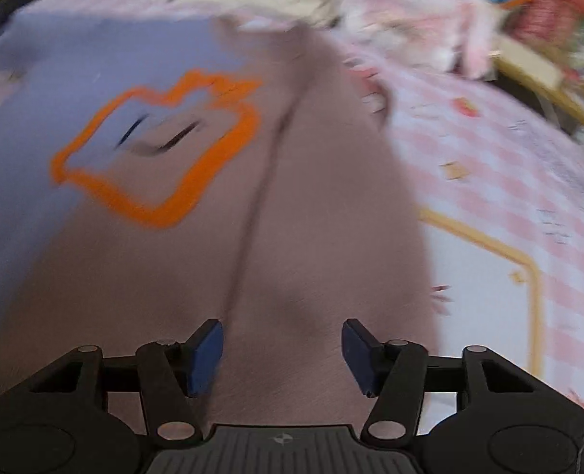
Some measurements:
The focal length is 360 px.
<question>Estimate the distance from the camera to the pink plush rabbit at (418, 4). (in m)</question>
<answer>0.337</answer>
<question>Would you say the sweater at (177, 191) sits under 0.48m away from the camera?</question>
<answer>Yes.</answer>
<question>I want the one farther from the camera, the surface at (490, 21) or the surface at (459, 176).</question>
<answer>surface at (490, 21)</answer>
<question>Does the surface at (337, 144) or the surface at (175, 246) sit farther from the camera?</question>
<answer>surface at (337, 144)</answer>
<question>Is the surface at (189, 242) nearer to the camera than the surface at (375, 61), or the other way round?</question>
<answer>surface at (189, 242)</answer>
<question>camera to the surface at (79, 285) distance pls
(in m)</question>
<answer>0.181</answer>
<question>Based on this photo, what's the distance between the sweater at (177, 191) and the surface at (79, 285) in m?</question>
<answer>0.089</answer>
